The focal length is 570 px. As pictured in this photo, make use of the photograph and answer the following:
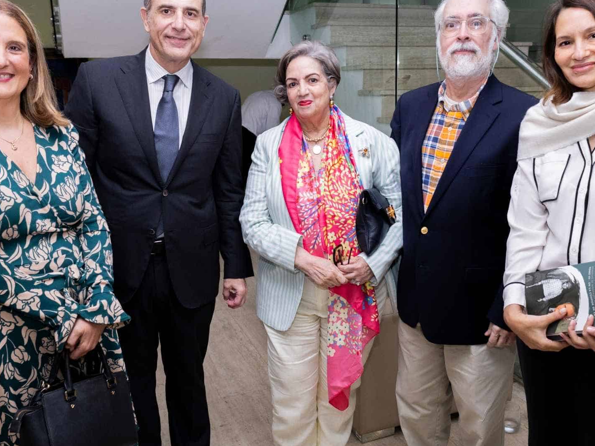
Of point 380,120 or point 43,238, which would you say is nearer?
point 43,238

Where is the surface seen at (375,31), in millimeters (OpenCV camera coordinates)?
(480, -1175, 3536)

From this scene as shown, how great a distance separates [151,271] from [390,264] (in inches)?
32.0

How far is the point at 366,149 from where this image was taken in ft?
6.65

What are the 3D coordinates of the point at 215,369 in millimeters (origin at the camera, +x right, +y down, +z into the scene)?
(-470, 841, 3259)

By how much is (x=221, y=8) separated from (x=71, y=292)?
11.3 ft

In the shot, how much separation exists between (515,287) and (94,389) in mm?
1154

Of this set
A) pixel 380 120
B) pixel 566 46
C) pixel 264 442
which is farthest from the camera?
pixel 380 120

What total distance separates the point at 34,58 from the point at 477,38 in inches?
51.3

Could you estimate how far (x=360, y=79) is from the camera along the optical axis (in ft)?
11.8

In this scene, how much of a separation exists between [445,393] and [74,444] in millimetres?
1264

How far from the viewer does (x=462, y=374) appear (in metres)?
1.89

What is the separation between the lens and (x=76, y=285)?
5.13 ft

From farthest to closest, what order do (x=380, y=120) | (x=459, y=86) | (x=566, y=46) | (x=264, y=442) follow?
(x=380, y=120)
(x=264, y=442)
(x=459, y=86)
(x=566, y=46)

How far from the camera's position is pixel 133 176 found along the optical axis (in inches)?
72.6

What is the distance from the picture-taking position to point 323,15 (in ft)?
13.6

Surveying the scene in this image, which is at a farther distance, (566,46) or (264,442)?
(264,442)

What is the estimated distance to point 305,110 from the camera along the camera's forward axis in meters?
1.97

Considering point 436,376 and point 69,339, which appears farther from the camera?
point 436,376

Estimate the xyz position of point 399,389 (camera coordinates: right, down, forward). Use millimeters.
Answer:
(371, 608, 2092)

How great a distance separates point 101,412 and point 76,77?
3.47 ft

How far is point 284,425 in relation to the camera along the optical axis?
214 centimetres

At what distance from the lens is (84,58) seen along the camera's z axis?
220 inches
